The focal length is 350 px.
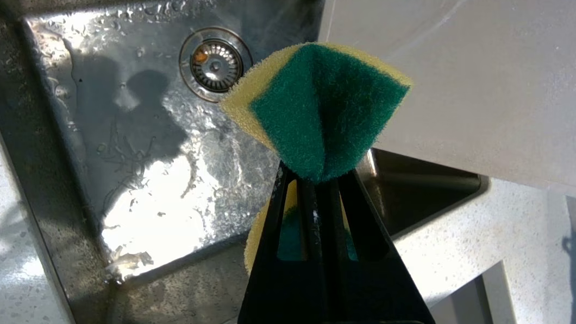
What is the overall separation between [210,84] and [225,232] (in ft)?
0.76

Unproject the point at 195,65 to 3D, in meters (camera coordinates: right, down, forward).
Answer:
(-0.142, -0.149, 0.544)

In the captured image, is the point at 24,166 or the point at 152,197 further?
the point at 152,197

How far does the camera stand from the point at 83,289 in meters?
0.35

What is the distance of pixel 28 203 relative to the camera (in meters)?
0.29

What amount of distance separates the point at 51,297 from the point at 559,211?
2.443ft

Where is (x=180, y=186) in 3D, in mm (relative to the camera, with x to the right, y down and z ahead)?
(-159, 37, 524)

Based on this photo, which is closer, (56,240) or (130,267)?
(56,240)

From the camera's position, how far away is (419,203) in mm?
511

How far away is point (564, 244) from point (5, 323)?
774 millimetres

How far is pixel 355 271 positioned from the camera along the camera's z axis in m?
0.08

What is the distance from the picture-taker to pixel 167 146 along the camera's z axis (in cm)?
51.8

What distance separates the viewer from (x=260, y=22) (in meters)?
0.59

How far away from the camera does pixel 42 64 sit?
1.497 feet

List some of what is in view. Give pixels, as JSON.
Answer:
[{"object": "sponge", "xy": [324, 113]}]

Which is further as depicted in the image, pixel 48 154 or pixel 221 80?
pixel 221 80

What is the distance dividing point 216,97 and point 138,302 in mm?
314

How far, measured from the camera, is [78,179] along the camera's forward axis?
0.46 m
